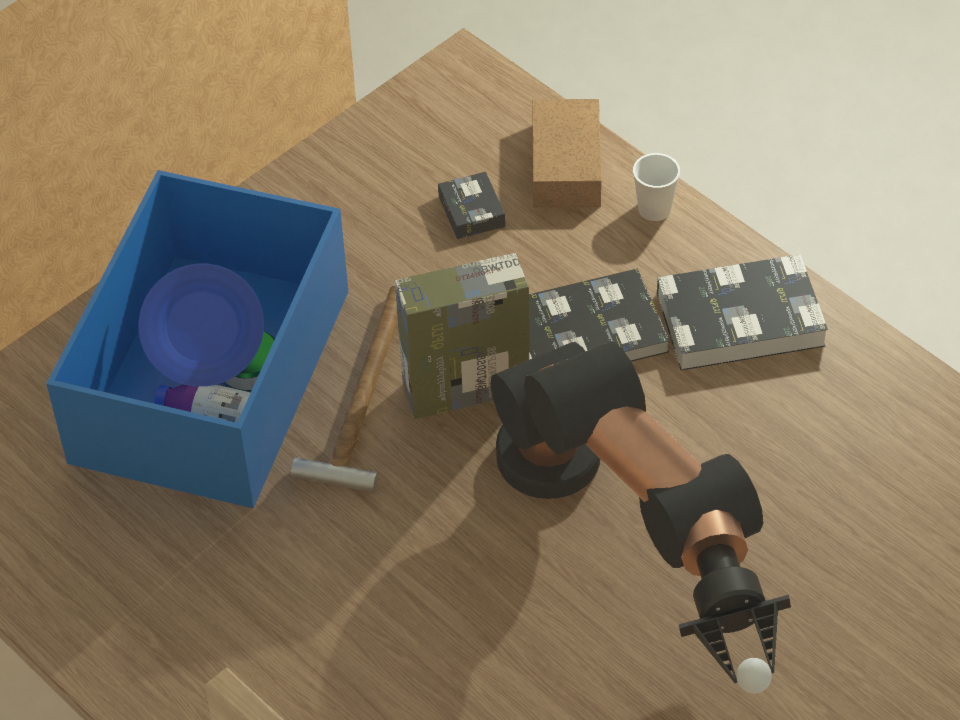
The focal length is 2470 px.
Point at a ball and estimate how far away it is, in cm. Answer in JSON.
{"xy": [754, 675], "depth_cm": 277.7}
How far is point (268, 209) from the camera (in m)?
3.30
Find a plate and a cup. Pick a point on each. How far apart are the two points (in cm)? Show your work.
Plate: pixel (201, 325), depth ≈ 324.8 cm
Cup: pixel (655, 185), depth ≈ 347.9 cm
Gap in the image plane ≈ 64.6 cm
Depth gap = 347.9 − 324.8 = 23.1 cm
Distance = √(gap in the image plane² + depth gap²) = √(64.6² + 23.1²) = 68.6 cm
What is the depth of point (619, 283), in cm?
336.7
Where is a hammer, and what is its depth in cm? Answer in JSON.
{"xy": [355, 415], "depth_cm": 323.5}
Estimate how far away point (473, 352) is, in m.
3.19
